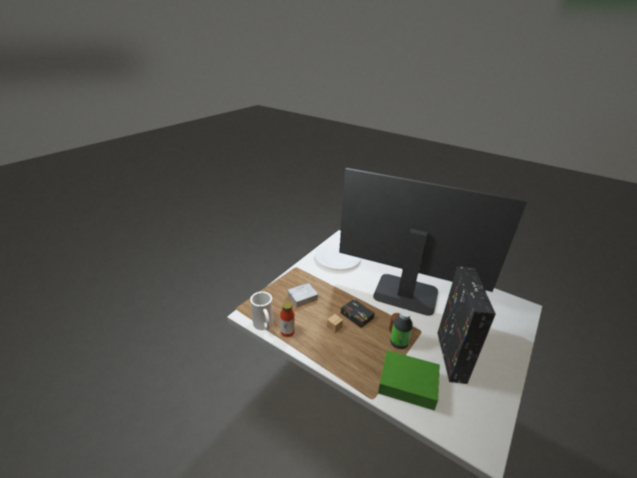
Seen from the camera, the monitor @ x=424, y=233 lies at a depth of 117 cm.
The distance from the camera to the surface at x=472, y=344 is 94 cm.
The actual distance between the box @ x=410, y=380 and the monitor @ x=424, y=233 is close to 45 cm.
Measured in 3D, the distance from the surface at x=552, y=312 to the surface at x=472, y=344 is 175 cm.
